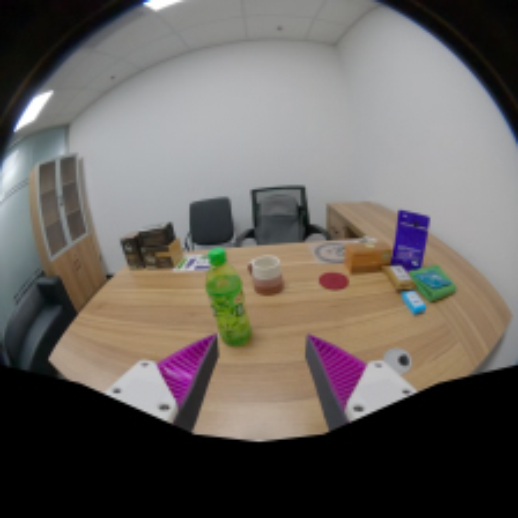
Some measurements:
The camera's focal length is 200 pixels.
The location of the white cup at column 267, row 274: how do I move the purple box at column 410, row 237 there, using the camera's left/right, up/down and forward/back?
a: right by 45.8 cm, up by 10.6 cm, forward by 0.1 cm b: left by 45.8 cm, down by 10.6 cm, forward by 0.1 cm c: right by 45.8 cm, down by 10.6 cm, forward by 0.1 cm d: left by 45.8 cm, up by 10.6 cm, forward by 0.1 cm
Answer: b
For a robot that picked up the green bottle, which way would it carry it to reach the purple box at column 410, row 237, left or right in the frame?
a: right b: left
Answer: a
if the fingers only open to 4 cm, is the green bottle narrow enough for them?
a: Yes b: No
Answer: b
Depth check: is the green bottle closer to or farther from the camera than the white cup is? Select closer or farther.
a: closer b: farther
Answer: a
